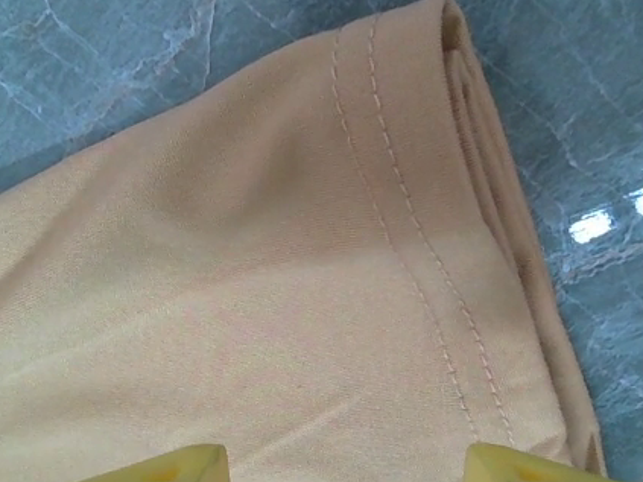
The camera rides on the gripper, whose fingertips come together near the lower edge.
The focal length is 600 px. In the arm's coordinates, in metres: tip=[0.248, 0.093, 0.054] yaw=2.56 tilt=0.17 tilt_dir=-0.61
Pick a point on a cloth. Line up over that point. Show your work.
Cloth: pixel (292, 274)
Going straight down, the gripper lands at: (371, 355)
Offset right in the picture ≈ -0.015 m
Offset up in the picture ≈ 0.018 m
Picture right, in the arm's axes = (cos(yaw), sin(yaw)) = (cos(2.56), sin(2.56)) = (-0.836, 0.549)
Picture up, in the arm's axes = (-sin(yaw), cos(yaw)) = (-0.549, -0.836)
Move = offset right × picture right + offset up × picture up = -0.015 × (-0.836, 0.549) + 0.018 × (-0.549, -0.836) = (0.003, -0.023) m
Target = tip + move = (0.248, 0.093) + (0.003, -0.023) = (0.251, 0.070) m
Distance to move = √(0.003² + (-0.023)²) = 0.023 m
Lined up before the move (within 0.02 m)? 0.023 ≥ 0.02, so no
